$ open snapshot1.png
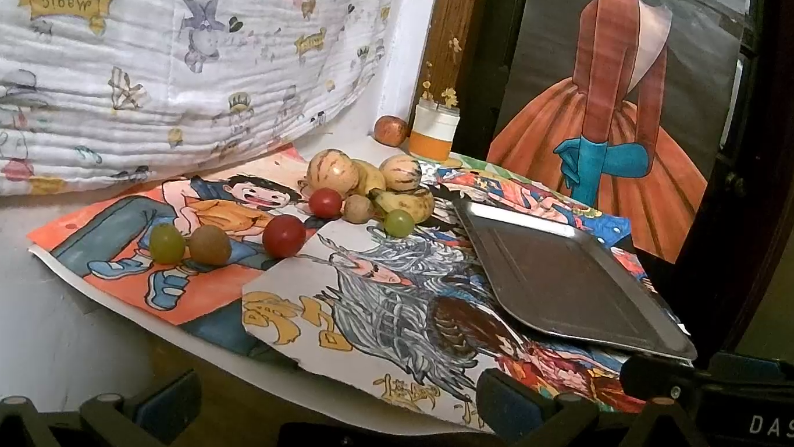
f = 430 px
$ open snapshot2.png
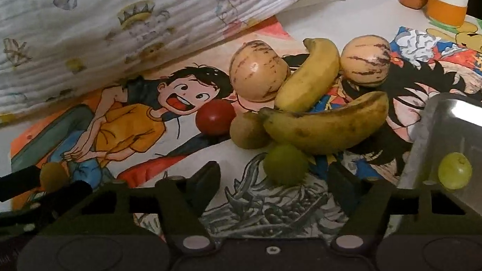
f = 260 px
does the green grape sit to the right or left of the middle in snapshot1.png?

left

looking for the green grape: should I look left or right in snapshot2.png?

right

